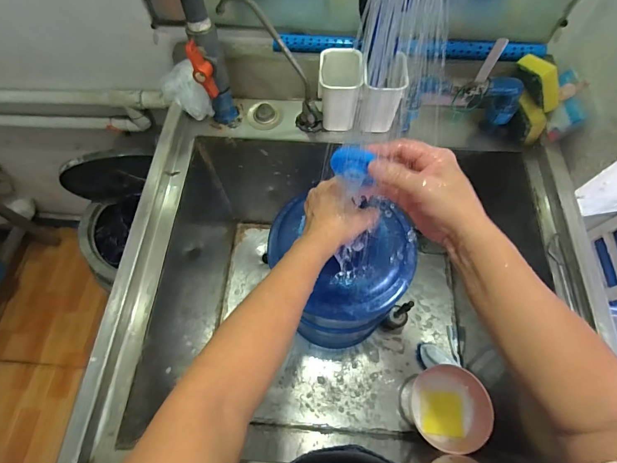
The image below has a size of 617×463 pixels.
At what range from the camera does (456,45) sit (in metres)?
0.598

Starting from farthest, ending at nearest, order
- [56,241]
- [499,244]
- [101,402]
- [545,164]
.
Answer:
[56,241] → [545,164] → [101,402] → [499,244]

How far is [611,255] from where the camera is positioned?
2.125 ft

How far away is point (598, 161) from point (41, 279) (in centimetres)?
183.5

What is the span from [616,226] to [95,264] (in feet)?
3.612

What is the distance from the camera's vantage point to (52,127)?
1.068 metres

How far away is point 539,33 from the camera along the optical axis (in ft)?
1.917

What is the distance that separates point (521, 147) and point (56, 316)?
1.643 meters

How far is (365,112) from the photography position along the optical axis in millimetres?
596

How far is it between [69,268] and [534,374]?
169.0 centimetres

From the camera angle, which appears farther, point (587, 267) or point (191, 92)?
point (191, 92)

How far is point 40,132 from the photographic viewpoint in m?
1.073

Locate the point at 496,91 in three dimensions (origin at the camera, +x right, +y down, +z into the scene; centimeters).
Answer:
(30.6, -22.7, 54.2)

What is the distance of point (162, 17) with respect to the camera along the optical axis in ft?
2.017

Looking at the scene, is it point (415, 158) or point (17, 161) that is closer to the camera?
point (415, 158)

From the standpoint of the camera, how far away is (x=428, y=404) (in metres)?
0.662

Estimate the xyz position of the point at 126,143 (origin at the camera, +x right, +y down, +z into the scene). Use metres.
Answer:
(-0.492, -0.239, 0.904)

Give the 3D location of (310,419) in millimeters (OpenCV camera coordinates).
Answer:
(4, 431, 762)

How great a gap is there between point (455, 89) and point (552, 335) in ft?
1.352

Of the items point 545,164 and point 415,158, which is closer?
point 415,158

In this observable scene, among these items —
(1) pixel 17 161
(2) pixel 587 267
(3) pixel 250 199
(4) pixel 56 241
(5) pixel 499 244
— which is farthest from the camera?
(4) pixel 56 241

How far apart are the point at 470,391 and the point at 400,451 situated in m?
0.222

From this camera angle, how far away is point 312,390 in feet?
2.588
